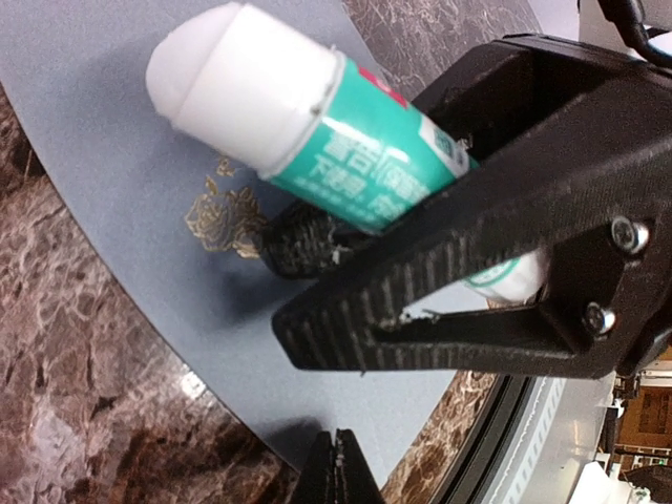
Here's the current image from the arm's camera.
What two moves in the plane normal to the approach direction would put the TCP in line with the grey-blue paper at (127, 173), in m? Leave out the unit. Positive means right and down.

[-0.04, -0.07]

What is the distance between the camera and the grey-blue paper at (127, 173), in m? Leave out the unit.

0.07

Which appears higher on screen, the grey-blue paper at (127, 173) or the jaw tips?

the grey-blue paper at (127, 173)

